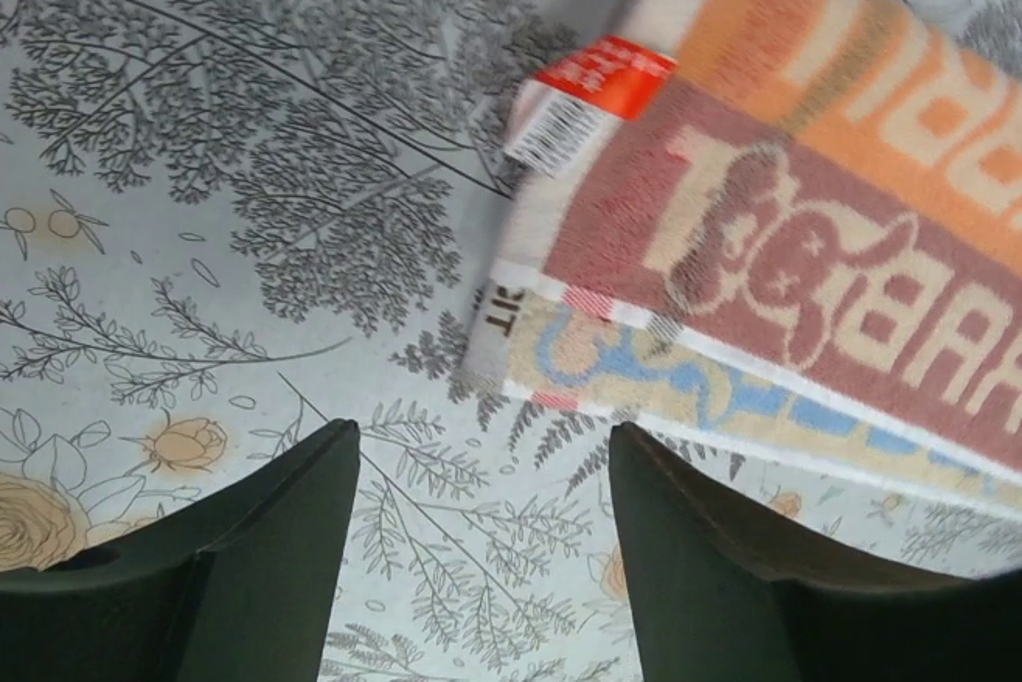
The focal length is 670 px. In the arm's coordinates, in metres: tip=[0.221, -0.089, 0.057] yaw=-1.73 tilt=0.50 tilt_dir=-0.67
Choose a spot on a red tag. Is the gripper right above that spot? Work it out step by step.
Red tag: at (612, 76)
Where the gripper would land: (437, 338)
Offset right in the picture ≈ 0.038 m
Offset up in the picture ≈ 0.073 m
Picture right, in the arm's axes = (cos(yaw), sin(yaw)) = (cos(-1.73), sin(-1.73)) = (-0.159, -0.987)
Picture up, in the arm's axes = (-sin(yaw), cos(yaw)) = (0.987, -0.159)
Move = offset right × picture right + offset up × picture up = 0.038 × (-0.159, -0.987) + 0.073 × (0.987, -0.159) = (0.066, -0.049) m
Target = tip + move = (0.221, -0.089) + (0.066, -0.049) = (0.287, -0.138) m
Distance to move = √(0.066² + (-0.049)²) = 0.082 m
Lined up (within 0.02 m)? 0.082 ≥ 0.02, so no
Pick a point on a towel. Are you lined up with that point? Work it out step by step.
Towel: at (850, 221)
Where the gripper would land: (437, 338)
Offset right in the picture ≈ 0.129 m
Offset up in the picture ≈ 0.030 m
Picture right, in the arm's axes = (cos(yaw), sin(yaw)) = (cos(-1.73), sin(-1.73)) = (-0.159, -0.987)
Picture up, in the arm's axes = (-sin(yaw), cos(yaw)) = (0.987, -0.159)
Move = offset right × picture right + offset up × picture up = 0.129 × (-0.159, -0.987) + 0.030 × (0.987, -0.159) = (0.009, -0.132) m
Target = tip + move = (0.221, -0.089) + (0.009, -0.132) = (0.230, -0.221) m
Distance to move = √(0.009² + (-0.132)²) = 0.132 m
Lined up (within 0.02 m)? 0.132 ≥ 0.02, so no
